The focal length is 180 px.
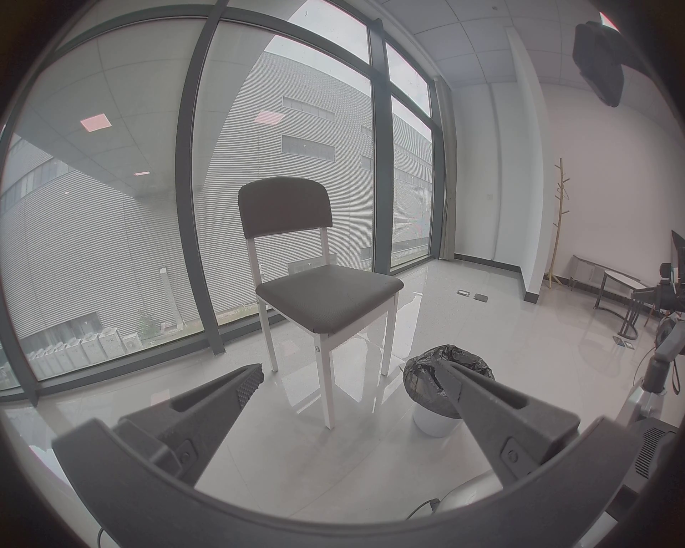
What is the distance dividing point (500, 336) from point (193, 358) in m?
1.769

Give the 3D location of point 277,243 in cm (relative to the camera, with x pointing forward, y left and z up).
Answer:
(110.9, 39.9, 19.6)

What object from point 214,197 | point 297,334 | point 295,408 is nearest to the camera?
point 295,408

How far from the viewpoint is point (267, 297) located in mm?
529

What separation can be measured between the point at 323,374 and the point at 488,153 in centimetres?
339.4

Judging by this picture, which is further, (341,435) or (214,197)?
(214,197)

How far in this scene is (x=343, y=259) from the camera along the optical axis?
1.536 meters

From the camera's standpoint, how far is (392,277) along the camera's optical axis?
623 millimetres

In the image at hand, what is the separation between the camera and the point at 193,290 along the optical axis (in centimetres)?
69.1

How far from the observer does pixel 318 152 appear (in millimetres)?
1136

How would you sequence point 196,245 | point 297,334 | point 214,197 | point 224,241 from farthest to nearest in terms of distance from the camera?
point 297,334 → point 224,241 → point 214,197 → point 196,245

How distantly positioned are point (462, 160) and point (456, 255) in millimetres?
1533

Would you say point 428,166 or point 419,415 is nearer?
point 419,415

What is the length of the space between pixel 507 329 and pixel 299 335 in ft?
4.447

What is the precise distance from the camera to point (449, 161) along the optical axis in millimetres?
2203

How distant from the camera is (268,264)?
1.094 meters

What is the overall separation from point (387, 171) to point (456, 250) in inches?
79.66

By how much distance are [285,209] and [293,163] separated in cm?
63.9

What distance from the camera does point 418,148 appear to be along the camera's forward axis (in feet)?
6.603

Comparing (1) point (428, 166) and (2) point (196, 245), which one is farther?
(1) point (428, 166)

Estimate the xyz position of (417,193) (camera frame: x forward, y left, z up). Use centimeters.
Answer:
(216.1, -97.1, 105.7)

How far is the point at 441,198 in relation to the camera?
2.461 metres

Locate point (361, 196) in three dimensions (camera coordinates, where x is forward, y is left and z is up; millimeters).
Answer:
(1520, -171, 685)
